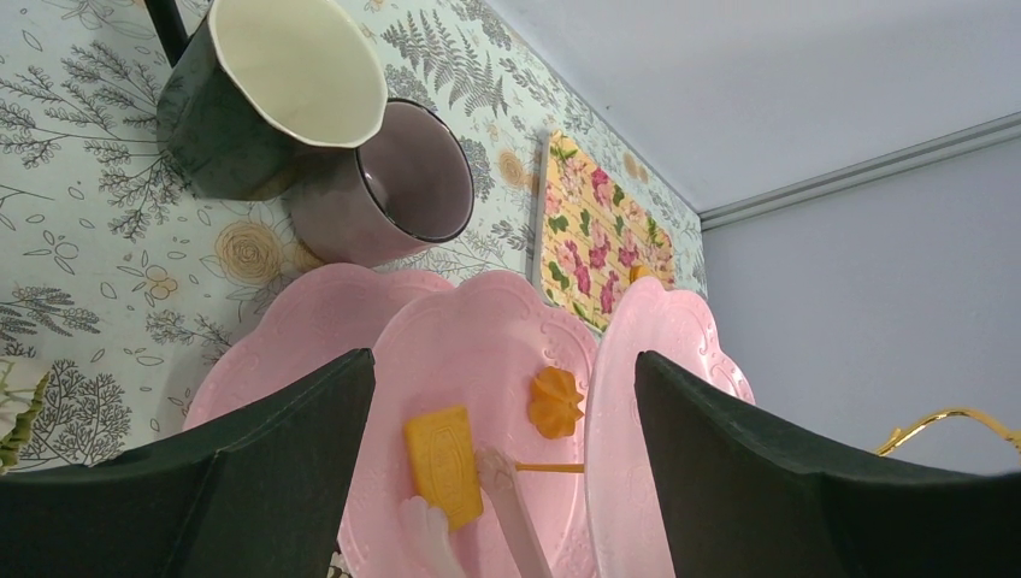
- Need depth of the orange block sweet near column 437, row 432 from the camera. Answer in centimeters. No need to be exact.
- That's 24 centimeters.
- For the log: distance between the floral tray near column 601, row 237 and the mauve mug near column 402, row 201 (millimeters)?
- Roughly 317 millimeters.
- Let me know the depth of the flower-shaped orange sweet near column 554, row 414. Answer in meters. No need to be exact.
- 0.30 meters, roughly.
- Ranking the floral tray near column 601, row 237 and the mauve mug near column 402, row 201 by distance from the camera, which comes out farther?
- That would be the floral tray.
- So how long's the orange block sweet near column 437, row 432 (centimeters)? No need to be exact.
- About 6 centimeters.
